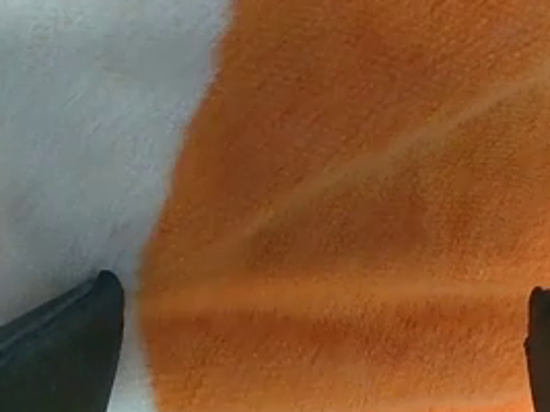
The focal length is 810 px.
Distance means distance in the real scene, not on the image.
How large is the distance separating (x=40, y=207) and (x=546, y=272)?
0.351ft

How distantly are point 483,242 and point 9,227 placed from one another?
93mm

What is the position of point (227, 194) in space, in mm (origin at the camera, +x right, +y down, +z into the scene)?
(-8, -2, 149)

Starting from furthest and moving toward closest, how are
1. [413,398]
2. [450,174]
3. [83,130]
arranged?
[413,398], [450,174], [83,130]

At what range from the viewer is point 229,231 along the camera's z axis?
6.10 inches

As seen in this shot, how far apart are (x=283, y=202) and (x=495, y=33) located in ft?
0.16

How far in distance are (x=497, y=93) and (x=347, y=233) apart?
0.131 ft

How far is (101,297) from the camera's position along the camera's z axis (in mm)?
143

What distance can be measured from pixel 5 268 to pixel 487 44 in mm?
95

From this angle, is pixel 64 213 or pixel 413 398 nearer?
pixel 64 213

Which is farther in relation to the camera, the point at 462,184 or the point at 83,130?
the point at 462,184

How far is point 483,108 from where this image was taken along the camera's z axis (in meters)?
0.15

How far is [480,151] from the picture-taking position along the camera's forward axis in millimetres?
157

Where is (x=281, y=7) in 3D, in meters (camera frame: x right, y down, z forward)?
(0.001, -0.032, 0.129)

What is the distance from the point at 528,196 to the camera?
16.4 cm

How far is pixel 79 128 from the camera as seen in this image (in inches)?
5.35

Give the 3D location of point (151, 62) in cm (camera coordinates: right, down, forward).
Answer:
(-1.9, -2.3, 13.1)

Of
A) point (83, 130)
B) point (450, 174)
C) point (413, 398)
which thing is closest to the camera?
point (83, 130)

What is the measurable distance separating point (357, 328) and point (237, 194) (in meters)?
0.04

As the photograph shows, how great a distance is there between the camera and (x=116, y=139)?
0.14 m

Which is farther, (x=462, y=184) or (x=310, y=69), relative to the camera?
(x=462, y=184)

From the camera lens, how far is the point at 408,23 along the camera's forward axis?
0.440 feet

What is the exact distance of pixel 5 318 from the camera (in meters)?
0.15
